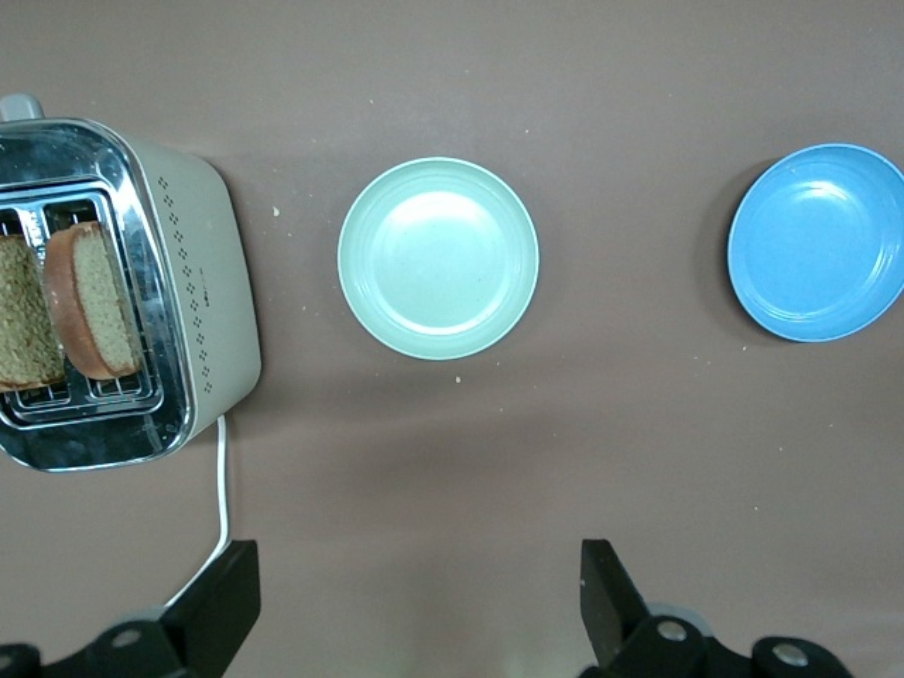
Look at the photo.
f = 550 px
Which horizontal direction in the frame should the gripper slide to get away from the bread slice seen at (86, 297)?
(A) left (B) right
B
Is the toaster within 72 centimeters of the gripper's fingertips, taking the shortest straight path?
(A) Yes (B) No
A
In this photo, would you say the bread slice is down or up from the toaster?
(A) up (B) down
B
